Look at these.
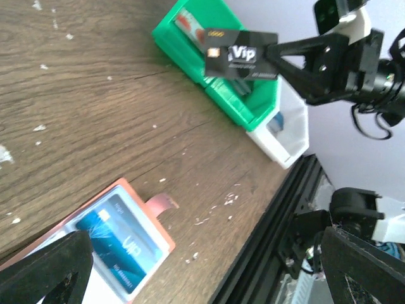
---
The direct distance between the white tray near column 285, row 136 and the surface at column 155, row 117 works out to 33.7 centimetres.
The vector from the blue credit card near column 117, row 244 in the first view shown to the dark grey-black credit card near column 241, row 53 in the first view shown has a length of 23.8 centimetres.
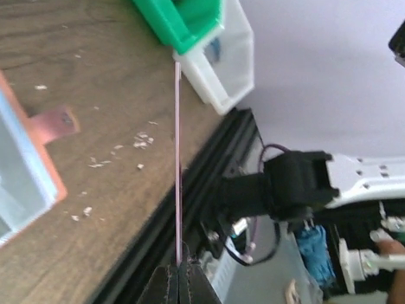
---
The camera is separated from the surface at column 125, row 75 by 36.6 centimetres.
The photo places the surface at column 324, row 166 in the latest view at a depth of 43.4 centimetres.
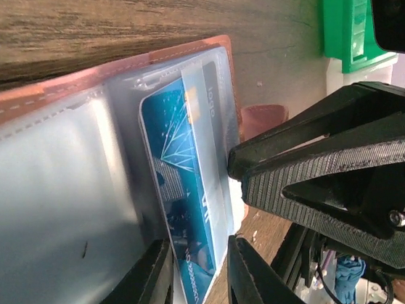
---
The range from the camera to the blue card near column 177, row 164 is 9.5 centimetres.
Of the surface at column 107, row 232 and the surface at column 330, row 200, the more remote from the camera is the surface at column 330, row 200.
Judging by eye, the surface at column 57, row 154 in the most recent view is 6.1 centimetres from the camera.
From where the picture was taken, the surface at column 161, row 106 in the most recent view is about 8.7 centimetres away.
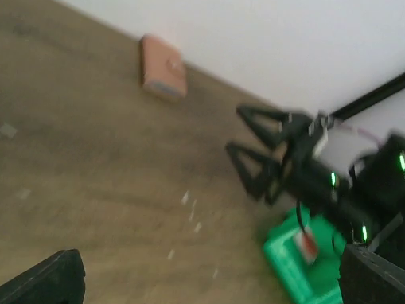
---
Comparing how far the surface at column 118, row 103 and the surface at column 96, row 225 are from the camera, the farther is the surface at column 118, row 103.
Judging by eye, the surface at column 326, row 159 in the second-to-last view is 10.4 centimetres from the camera.
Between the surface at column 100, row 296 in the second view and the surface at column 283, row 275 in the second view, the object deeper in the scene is the surface at column 283, row 275 in the second view.
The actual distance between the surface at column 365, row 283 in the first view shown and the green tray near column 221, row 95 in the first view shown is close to 38.7 centimetres.
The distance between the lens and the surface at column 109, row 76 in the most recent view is 46.1 centimetres.
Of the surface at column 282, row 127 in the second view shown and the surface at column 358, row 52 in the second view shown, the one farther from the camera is the surface at column 282, row 127 in the second view shown.
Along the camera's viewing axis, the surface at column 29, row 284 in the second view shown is 21.1 centimetres out.
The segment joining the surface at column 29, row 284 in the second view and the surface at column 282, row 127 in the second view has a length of 65.0 centimetres.
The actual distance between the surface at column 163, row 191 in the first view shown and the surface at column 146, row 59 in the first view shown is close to 20.9 centimetres.
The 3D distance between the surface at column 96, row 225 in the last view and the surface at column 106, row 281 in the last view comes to 6.0 centimetres.
